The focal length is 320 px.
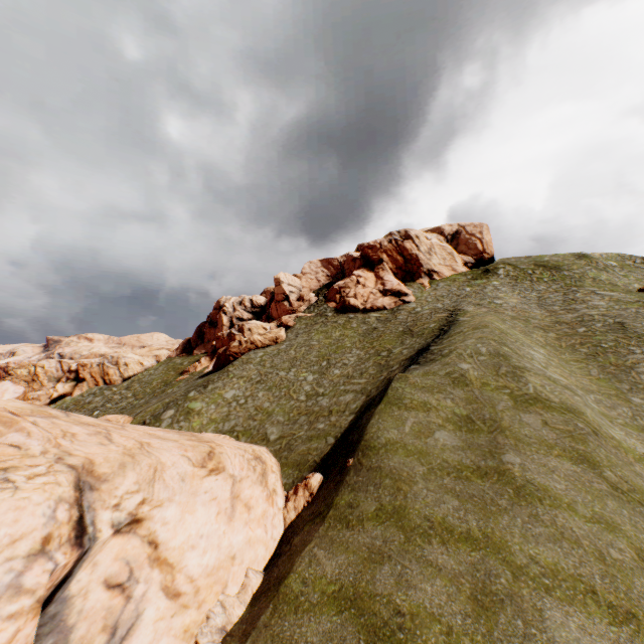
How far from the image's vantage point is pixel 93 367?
63500mm

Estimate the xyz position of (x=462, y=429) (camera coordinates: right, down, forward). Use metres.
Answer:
(6.80, 5.19, 15.60)

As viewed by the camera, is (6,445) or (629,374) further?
(629,374)

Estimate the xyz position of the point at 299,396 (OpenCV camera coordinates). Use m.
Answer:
(-2.26, 7.49, 32.16)

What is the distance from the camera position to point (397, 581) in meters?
9.05

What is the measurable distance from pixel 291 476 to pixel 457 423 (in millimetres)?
10720

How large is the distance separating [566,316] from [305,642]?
3925cm

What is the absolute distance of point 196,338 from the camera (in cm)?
6881

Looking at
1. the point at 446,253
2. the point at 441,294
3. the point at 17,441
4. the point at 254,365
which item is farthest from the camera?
the point at 446,253

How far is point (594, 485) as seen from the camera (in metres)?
12.2

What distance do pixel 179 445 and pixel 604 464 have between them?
56.8ft

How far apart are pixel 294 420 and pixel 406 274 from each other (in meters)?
38.2

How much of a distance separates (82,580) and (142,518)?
71.0 inches

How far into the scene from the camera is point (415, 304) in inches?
1919

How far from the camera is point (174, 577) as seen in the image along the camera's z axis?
966 cm

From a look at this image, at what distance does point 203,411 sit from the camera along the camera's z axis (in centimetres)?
3256

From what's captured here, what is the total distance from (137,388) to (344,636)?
2271 inches

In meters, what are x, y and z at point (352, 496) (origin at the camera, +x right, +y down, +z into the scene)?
(1.24, 7.04, 12.98)

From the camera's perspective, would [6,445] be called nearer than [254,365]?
Yes

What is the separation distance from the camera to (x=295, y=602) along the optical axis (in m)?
9.31

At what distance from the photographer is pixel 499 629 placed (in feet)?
25.3

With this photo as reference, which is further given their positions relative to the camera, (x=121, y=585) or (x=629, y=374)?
(x=629, y=374)

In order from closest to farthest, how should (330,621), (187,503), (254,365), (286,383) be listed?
(330,621) < (187,503) < (286,383) < (254,365)
